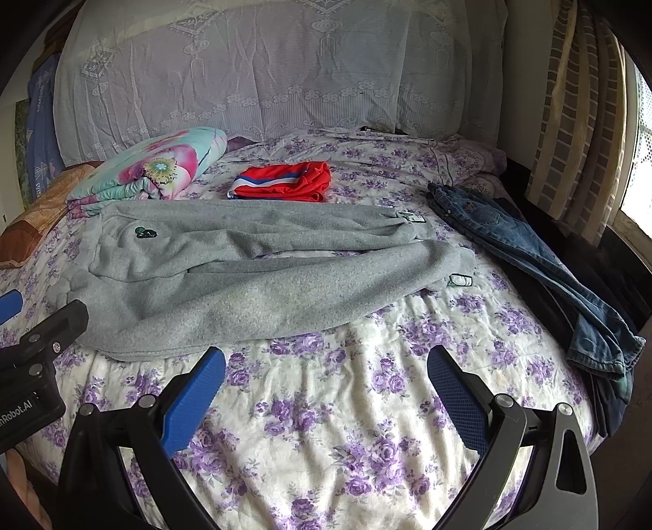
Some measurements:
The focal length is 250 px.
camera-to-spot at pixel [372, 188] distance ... 61.1cm
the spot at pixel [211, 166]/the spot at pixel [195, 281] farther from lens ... The spot at pixel [211, 166]
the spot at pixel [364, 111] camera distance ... 66.0cm
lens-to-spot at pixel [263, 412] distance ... 19.2cm
